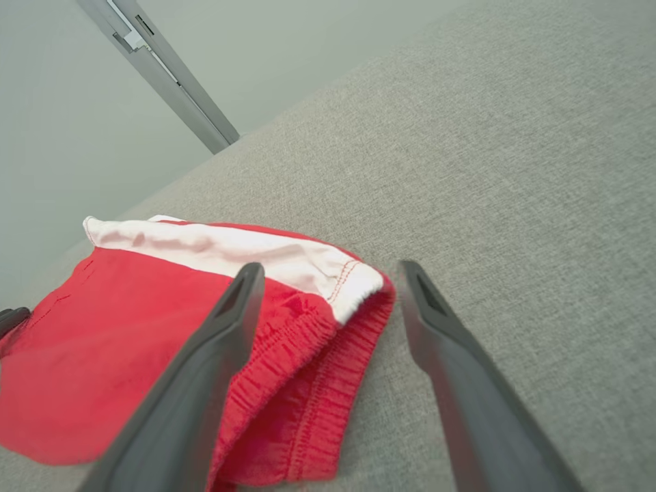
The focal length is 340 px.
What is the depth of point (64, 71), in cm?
53.8
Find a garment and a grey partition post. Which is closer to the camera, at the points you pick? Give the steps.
Garment: at (158, 289), depth ≈ 22.1 cm
Grey partition post: at (122, 21), depth ≈ 51.6 cm
Compare the depths: 22.1 < 51.6
Closer to the camera: garment
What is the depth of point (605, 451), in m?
0.092
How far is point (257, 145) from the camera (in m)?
0.321
